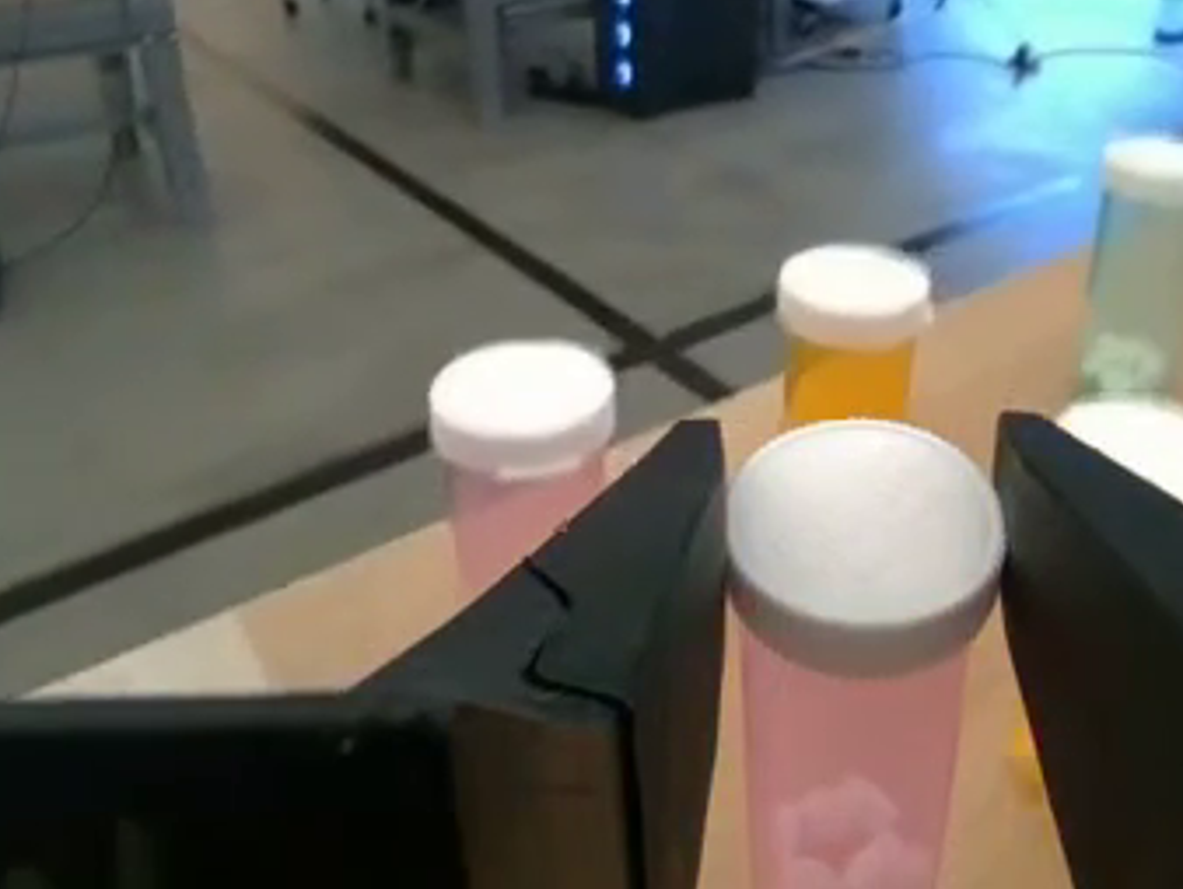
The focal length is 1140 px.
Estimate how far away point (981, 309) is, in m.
0.318
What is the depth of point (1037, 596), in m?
0.091
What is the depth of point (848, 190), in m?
2.866
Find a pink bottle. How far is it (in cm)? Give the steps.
Position in the image: (530, 390)
Opposite edges: (449, 475), (607, 442)
Apparent size = sqrt((607 - 449)^2 + (475 - 442)^2) = 161 px
Physical size: about 2.3 cm
Depth = focal length * physical size / apparent size = 1140 * 2.3 / 161 = 16.3 cm
